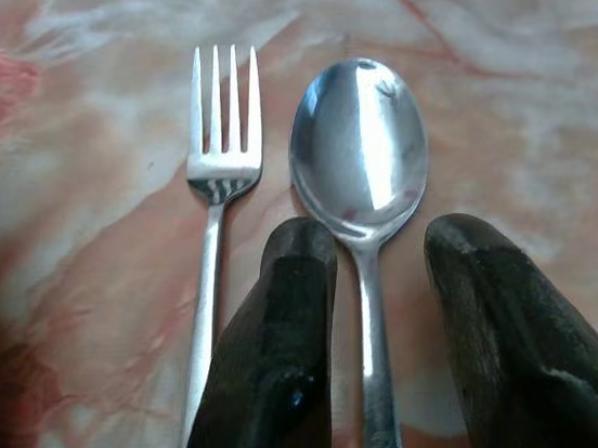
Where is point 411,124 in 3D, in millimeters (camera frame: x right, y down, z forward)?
(36, -32, 139)

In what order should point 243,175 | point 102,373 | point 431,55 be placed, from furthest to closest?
1. point 431,55
2. point 243,175
3. point 102,373

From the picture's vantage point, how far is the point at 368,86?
0.457 ft

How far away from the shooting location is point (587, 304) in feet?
0.379

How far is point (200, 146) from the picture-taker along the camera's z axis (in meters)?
0.142

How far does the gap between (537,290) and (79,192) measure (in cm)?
12.7

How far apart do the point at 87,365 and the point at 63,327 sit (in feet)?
0.041

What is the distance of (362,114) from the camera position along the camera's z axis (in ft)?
0.445

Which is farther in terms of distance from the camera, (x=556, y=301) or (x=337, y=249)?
(x=337, y=249)

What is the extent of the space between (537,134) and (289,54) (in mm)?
95

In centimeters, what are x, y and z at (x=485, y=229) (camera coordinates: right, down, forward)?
(3.8, 0.1, 8.7)

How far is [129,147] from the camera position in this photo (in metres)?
0.145

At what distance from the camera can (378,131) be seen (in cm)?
13.4

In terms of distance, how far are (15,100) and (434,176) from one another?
0.484 feet

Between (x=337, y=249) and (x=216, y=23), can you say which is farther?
(x=216, y=23)

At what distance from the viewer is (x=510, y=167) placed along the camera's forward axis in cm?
14.0

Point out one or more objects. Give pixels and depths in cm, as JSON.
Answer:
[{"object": "spoon", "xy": [362, 193], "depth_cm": 12.0}, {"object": "fork", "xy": [218, 183], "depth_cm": 13.3}]

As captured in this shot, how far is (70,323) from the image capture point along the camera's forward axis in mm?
112
